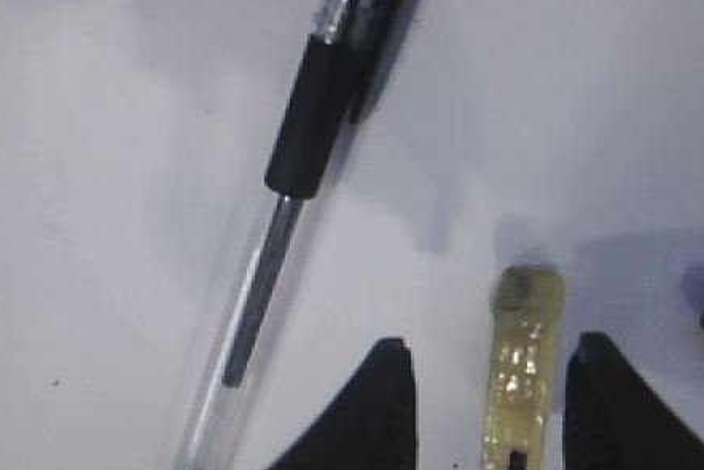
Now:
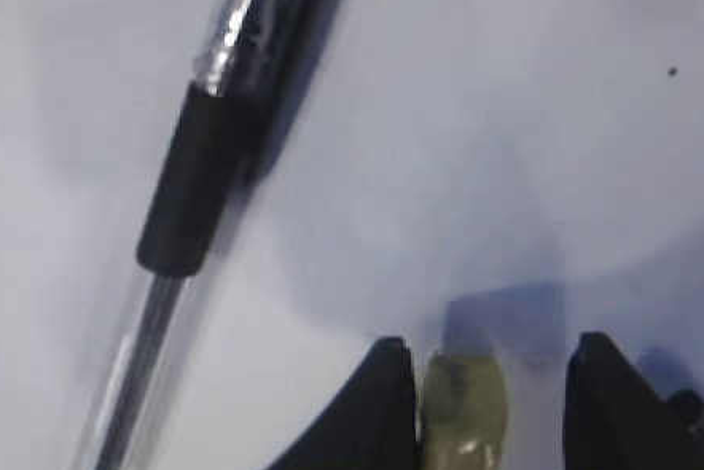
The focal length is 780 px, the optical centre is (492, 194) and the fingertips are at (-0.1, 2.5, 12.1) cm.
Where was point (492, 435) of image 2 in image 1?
[553, 320]
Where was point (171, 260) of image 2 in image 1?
[293, 185]
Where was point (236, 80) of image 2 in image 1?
[348, 32]
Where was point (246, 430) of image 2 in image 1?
[353, 335]
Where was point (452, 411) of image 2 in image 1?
[519, 303]
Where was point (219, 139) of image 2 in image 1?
[332, 83]
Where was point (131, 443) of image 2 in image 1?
[256, 344]
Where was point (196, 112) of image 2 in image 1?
[315, 59]
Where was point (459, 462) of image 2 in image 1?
[524, 340]
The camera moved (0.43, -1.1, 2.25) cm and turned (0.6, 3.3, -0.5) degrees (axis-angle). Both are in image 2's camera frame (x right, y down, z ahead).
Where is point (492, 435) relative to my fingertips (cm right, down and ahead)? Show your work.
Same point in image 1: (553, 320)
Lens distortion: small
Corrected for the turn = (553, 320) rotated by (-0.6, -3.3, 0.5) degrees = (507, 328)
Shift in y = 328 - 435 = -107 px
Pixels from centre = 328 - 194 = 134 px
Depth = (focal length · move down - pixels from centre · move ahead) / shift = (780 · (-1.1) - 134 · 2.25) / (-107) = (-858 - 301.5) / (-107) = -1159.5 / (-107) = 10.8 cm
Right of the camera = (x - centre x) · depth / focal length = (492 - 492) · 10.8 / 780 = 0.0 cm
Down from the camera = (y - centre y) · depth / focal length = (435 - 194) · 10.8 / 780 = 3.3 cm
From the fingertips = (right, down, depth) - fingertips = (0.0, 3.3, 10.8) - (-0.1, 2.5, 12.1) = (0.1, 0.8, -1.3) cm
Between the fingers? yes
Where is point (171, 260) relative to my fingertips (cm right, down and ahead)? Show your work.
Same point in image 1: (293, 185)
Lens distortion: small
Corrected for the turn = (293, 185) rotated by (-0.6, -3.3, 0.5) degrees = (244, 191)
Shift in x = 244 - 171 = 73 px
Pixels from centre = 244 - 492 = -248 px
Depth = (focal length · move right - pixels from centre · move ahead) / shift = (780 · 0.43 - (-248) · 2.25) / 73 = (335.4 - (-558)) / 73 = 893.4 / 73 = 12.2 cm
Right of the camera = (x - centre x) · depth / focal length = (171 - 492) · 12.2 / 780 = -5.0 cm
Down from the camera = (y - centre y) · depth / focal length = (260 - 194) · 12.2 / 780 = 1.0 cm
From the fingertips = (right, down, depth) - fingertips = (-5.0, 1.0, 12.2) - (-0.1, 2.5, 12.1) = (-4.9, -1.5, 0.1) cm
Between the fingers? maybe
